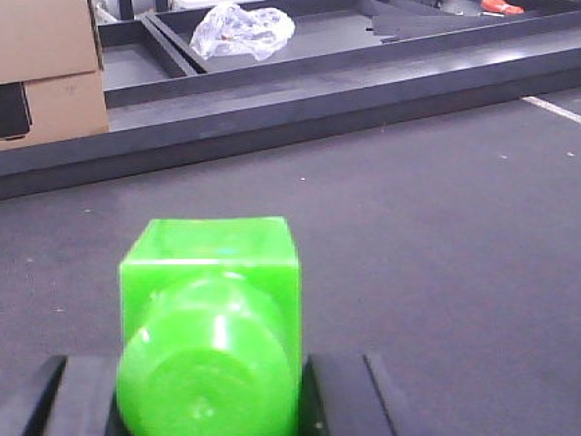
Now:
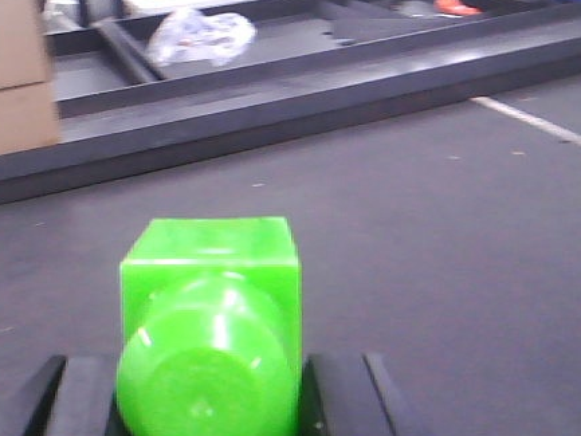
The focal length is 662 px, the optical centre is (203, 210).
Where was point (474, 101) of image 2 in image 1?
[524, 100]
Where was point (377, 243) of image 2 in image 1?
[423, 239]
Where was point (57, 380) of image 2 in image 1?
on the gripper
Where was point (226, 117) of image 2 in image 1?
[271, 110]
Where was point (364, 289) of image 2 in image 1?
[410, 283]
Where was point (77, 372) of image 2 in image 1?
on the gripper
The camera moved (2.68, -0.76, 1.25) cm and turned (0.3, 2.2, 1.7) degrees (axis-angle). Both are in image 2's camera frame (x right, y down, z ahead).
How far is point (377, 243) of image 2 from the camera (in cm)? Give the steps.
In image 1: (423, 239)
Lens distortion: small
Without the rotation = (423, 239) rotated by (-0.3, -2.2, -1.7) degrees = (396, 236)
Parallax in x = 396 - 377 = 19 px
Pixels from centre = 396 - 203 = 193 px
Depth = (focal length * move right - pixels from centre * move ahead) / parallax = (662 * 2.68 - 193 * 1.25) / 19 = (1774.16 - 241.25) / 19 = 1532.91 / 19 = 80.7 cm
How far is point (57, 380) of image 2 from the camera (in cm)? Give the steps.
In image 1: it moves with the camera, so can't triangulate
Depth by eye ≈ 10.7 cm
